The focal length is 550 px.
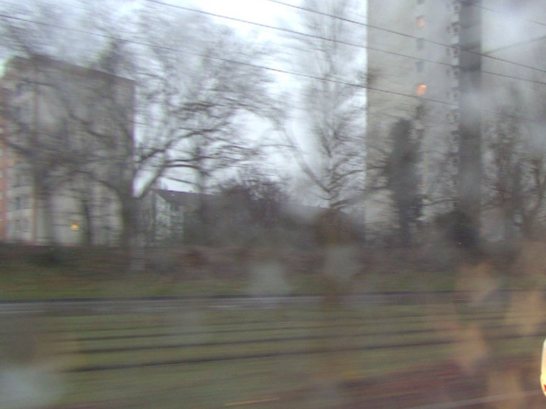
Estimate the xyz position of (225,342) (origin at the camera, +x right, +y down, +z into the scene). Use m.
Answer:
(-0.72, 2.09, 8.83)

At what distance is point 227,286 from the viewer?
23.9 metres

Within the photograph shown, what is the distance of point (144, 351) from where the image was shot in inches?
320

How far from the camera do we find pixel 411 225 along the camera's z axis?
34599 millimetres

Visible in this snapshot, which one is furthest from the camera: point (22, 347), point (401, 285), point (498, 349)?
point (401, 285)

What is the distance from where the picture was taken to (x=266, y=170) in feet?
103

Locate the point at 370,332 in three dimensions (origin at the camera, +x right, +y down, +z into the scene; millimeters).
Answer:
(1763, 2229, 9794)

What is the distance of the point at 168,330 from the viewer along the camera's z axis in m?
10.6

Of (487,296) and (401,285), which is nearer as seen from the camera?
(487,296)

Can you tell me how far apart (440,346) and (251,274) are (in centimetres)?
1829

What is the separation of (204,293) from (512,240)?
22.7m

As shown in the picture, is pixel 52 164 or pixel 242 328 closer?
pixel 242 328

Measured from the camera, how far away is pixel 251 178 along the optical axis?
31737 millimetres

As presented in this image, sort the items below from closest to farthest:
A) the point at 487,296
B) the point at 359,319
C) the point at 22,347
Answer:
the point at 22,347, the point at 359,319, the point at 487,296

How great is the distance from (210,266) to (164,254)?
2089mm

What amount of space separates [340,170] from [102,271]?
806 inches

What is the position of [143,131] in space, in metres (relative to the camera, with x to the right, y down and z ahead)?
(-7.94, -4.38, 37.79)

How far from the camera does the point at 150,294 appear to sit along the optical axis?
2195 cm

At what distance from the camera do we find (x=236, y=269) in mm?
26379

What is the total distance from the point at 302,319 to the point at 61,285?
13658 millimetres

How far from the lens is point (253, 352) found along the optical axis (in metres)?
7.97

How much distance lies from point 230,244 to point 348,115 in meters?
22.8

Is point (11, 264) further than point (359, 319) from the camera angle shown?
Yes
